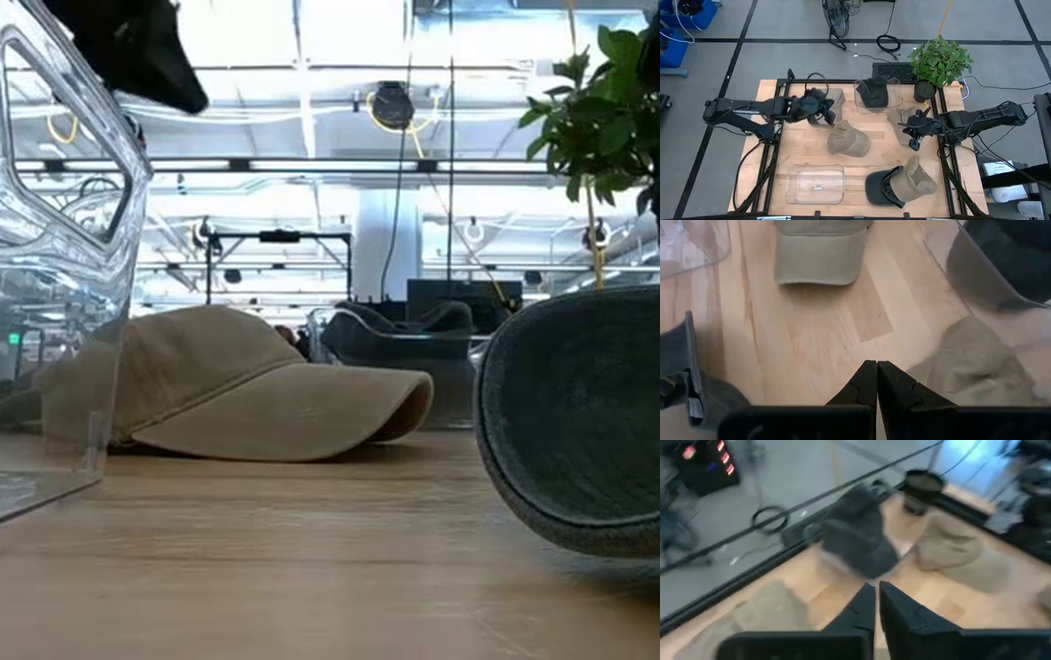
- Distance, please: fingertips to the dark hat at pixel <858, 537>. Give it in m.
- approximately 0.251 m
